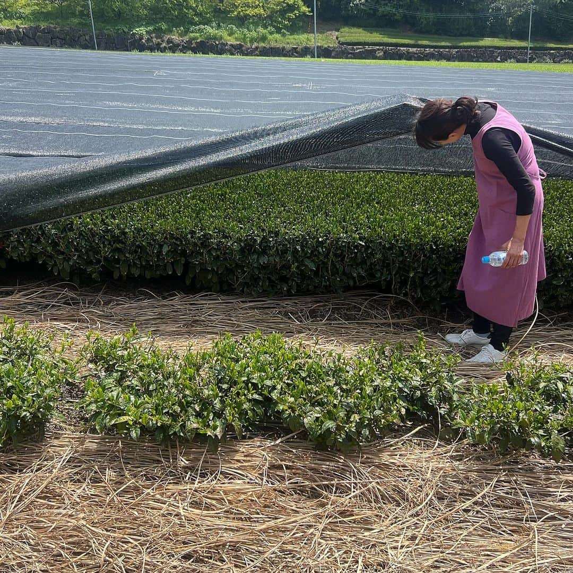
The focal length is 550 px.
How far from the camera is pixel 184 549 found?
6.39 ft

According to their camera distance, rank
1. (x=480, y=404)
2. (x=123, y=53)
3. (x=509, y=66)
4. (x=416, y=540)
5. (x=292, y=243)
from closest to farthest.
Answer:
(x=416, y=540) < (x=480, y=404) < (x=292, y=243) < (x=123, y=53) < (x=509, y=66)

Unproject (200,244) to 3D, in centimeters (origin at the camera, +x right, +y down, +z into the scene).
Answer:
(-54, -26, 348)

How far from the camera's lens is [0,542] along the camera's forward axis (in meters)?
1.96

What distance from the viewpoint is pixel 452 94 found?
358 inches

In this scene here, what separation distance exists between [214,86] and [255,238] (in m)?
6.66

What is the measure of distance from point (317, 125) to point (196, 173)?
725mm

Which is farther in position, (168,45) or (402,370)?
(168,45)

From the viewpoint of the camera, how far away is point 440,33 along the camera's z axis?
33.4 metres

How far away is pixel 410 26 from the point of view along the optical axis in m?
33.8

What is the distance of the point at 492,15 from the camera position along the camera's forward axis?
32969 millimetres

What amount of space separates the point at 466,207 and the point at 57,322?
273cm

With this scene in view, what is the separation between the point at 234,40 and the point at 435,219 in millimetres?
25189

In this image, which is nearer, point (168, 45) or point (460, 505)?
point (460, 505)

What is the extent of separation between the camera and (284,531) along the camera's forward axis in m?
2.02

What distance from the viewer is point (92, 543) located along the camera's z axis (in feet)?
6.41

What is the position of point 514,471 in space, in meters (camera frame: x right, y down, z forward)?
(0.94, 0.76, 2.26)

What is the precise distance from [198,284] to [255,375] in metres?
1.34

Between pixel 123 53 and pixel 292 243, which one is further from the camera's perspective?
pixel 123 53

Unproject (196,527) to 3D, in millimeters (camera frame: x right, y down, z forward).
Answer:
(-332, 884, 2020)

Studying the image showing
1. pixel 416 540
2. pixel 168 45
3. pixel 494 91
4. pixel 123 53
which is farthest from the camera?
pixel 168 45

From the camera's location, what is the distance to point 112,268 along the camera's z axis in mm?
3639

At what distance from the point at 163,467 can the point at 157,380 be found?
1.24 feet
